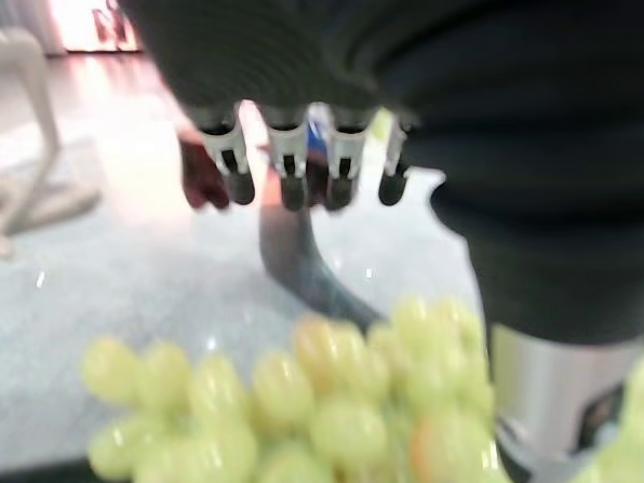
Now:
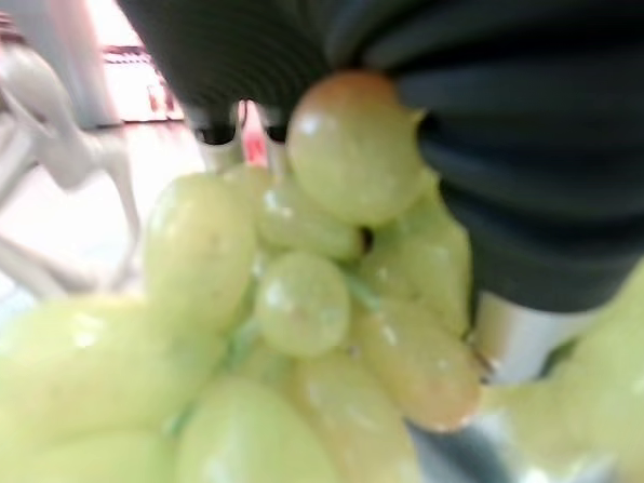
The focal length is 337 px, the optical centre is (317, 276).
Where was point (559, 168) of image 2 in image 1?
on the gripper
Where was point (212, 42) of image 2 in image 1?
on the gripper
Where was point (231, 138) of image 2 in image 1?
on the gripper
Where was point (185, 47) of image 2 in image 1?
on the gripper
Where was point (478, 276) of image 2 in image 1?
on the gripper
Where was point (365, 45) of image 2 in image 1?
on the gripper
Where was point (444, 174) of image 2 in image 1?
on the gripper
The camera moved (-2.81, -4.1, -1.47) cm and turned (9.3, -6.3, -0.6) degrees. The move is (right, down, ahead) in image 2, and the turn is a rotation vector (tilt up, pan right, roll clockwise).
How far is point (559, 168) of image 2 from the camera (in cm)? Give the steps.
In image 1: it moves with the camera, so can't triangulate
Depth ≈ 4.5 cm
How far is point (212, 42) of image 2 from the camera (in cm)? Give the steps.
In image 1: it moves with the camera, so can't triangulate
Depth ≈ 6.8 cm
